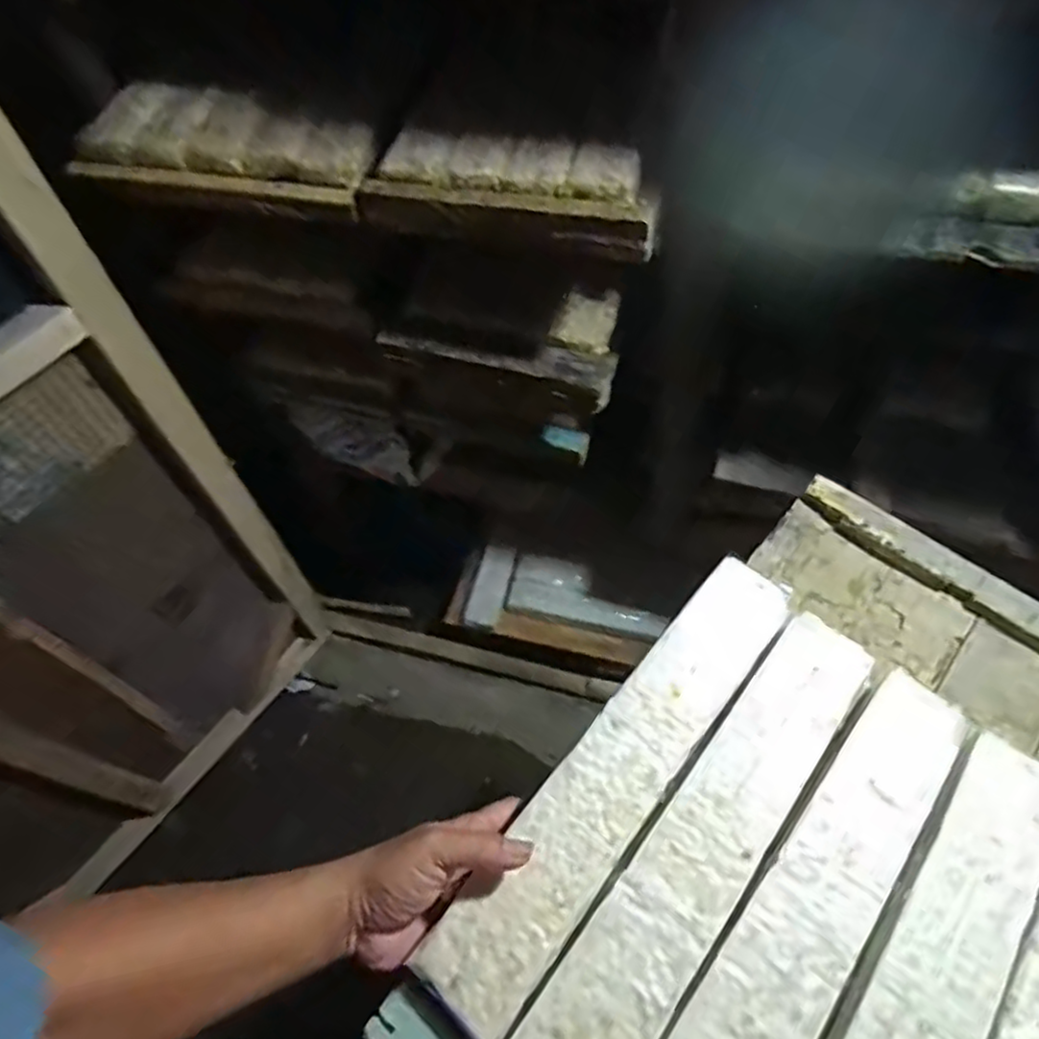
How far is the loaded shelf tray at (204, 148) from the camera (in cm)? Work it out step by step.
Edge pixels: (85, 127), (367, 175)
Real size ≈ 31.9 cm
Size in pixels = √((367 - 85)² + (175 - 127)²) = 286 px
Focal length ≈ 700 px
Depth = focal length × real size / size in pixels = 700 × 31.9 / 286 = 78.1 cm
